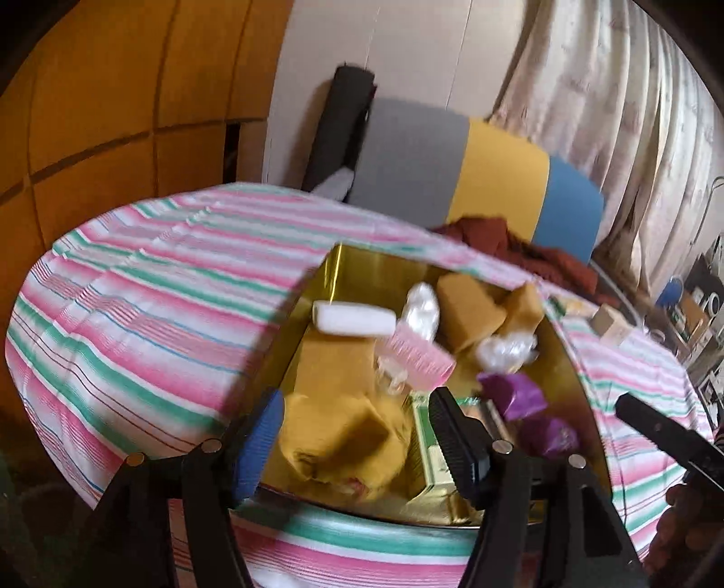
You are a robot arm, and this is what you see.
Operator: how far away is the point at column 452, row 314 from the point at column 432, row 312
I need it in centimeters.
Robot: Best guess: 2.0 centimetres.
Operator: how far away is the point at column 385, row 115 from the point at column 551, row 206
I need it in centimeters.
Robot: Best guess: 74.0 centimetres.
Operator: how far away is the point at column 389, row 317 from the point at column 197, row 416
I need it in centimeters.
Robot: Best guess: 16.1 centimetres.
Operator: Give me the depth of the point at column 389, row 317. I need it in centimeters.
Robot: Roughly 20.8 centimetres from the viewpoint.
